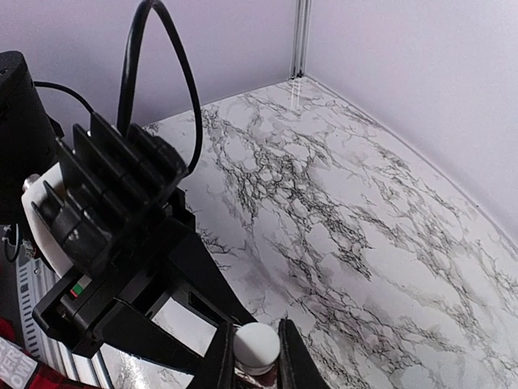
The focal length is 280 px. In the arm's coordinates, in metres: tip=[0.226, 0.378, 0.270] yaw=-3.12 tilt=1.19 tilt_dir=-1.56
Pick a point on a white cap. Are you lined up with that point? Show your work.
White cap: at (257, 344)
Where the gripper would land if it went straight down: (255, 333)
Offset right in the image ≈ 0.001 m
Offset up in the image ≈ -0.007 m
Image right, in the arm's axes = (cos(yaw), sin(yaw)) = (cos(-3.12), sin(-3.12)) = (-1.000, -0.022)
Image up, in the arm's axes = (-sin(yaw), cos(yaw)) = (0.022, -1.000)
Move = offset right * image right + offset up * image up = 0.001 * (-1.000, -0.022) + (-0.007) * (0.022, -1.000) = (-0.001, 0.007) m
Goal = tip + move = (0.226, 0.378) + (-0.001, 0.007) = (0.225, 0.385) m
Length of the move = sqrt((-0.001)^2 + 0.007^2) = 0.007 m
Lined up (within 0.02 m)? 0.007 < 0.02, so yes
